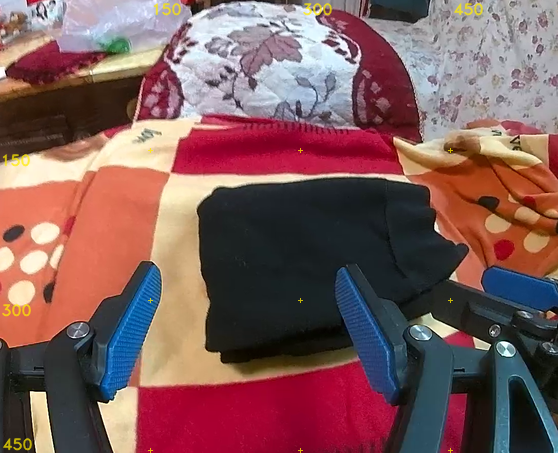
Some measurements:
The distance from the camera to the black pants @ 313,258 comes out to 9 inches.
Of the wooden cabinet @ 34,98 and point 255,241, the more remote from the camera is the wooden cabinet @ 34,98.
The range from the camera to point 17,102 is 23 inches.
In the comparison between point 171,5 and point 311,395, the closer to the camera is point 311,395.
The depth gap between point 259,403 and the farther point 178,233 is 4 inches.
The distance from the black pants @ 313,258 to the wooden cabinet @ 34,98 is 33 inches.
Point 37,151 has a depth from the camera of 29 inches.
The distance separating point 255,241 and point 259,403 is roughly 5 inches.
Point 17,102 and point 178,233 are 29 inches apart.
